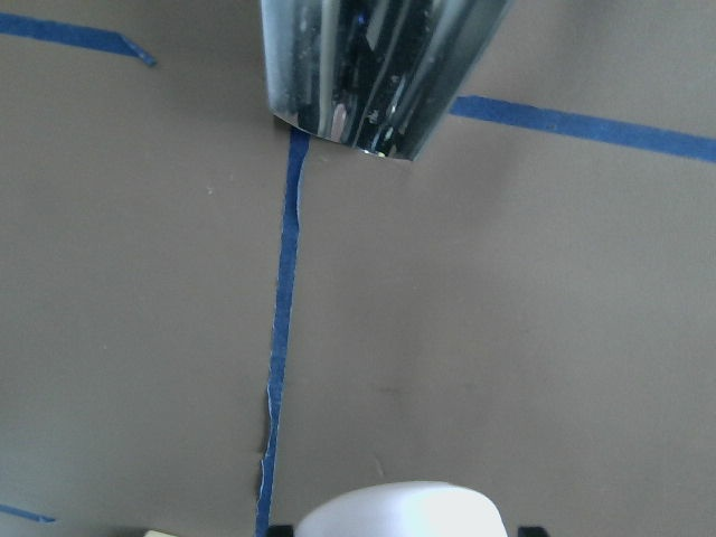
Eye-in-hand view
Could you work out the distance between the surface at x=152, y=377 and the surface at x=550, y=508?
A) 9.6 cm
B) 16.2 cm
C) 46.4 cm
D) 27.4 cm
D) 27.4 cm
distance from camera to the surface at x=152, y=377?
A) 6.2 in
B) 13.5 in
B) 13.5 in
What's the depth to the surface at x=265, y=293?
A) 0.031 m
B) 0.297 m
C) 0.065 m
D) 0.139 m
B) 0.297 m
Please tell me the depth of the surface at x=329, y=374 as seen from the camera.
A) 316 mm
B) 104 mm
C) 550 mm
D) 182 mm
A) 316 mm
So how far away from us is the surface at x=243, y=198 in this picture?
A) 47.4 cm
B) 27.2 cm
B) 27.2 cm
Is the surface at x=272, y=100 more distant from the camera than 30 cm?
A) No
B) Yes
A) No
